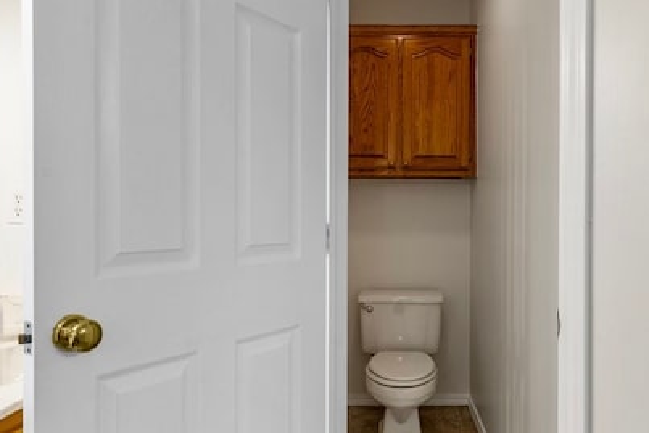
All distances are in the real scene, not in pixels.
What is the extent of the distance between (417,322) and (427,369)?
45cm

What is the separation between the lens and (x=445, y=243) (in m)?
3.05

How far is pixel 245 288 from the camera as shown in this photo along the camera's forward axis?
1.23m

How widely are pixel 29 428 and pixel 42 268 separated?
0.27 metres

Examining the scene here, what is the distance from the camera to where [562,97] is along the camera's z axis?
945mm

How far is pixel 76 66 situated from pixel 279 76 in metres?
0.49

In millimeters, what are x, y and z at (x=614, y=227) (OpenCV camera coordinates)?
(534, 21, 843)

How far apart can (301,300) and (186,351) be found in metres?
0.36

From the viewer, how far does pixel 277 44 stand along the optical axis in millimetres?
1307

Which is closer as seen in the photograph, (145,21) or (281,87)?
(145,21)

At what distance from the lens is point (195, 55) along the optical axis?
113 cm

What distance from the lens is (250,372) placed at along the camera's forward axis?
1.25 metres

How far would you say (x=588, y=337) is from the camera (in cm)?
89

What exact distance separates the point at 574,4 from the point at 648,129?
11.9 inches

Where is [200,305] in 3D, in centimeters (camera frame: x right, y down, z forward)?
(-26, 20, 114)

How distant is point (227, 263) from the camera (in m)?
1.19

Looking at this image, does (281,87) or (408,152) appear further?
(408,152)

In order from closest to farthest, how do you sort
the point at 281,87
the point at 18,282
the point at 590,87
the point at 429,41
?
the point at 590,87 < the point at 281,87 < the point at 18,282 < the point at 429,41

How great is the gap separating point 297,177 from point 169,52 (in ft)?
1.42

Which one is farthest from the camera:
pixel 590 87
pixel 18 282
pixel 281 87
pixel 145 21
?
pixel 18 282

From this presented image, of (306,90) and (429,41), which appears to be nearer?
(306,90)

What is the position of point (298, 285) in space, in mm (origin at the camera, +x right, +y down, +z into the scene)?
(-63, 188, 1364)

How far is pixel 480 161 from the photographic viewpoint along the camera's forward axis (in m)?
2.70
